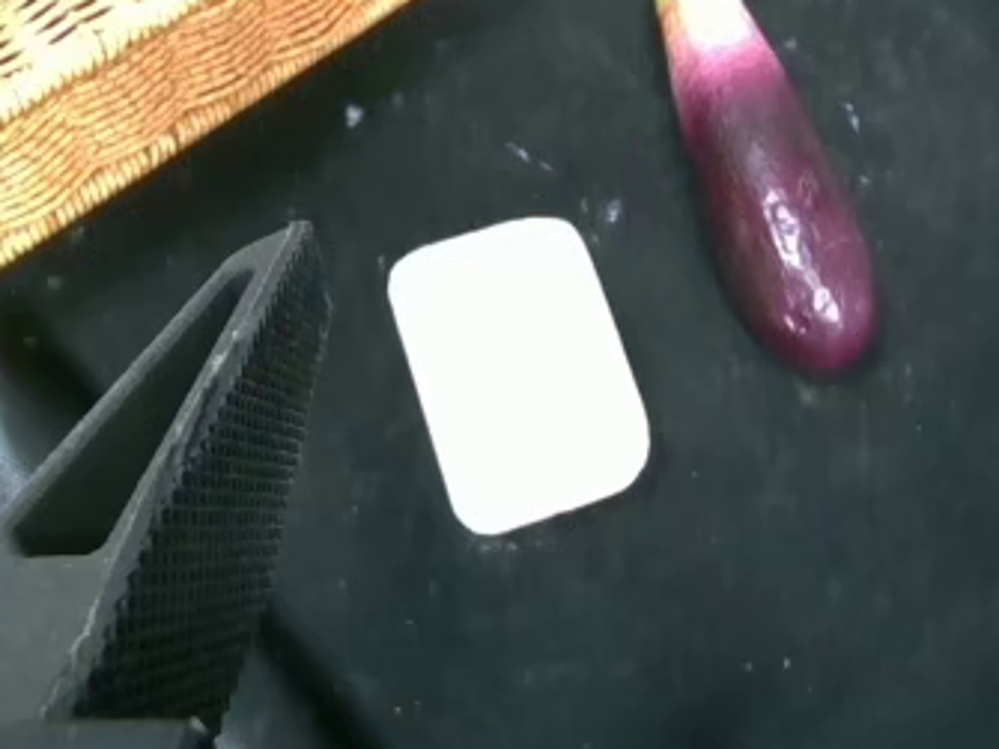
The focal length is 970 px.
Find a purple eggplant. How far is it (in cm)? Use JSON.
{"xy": [788, 243], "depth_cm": 29.2}
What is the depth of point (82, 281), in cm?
28.0
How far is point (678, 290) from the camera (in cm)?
31.6
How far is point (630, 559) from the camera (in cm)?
28.4
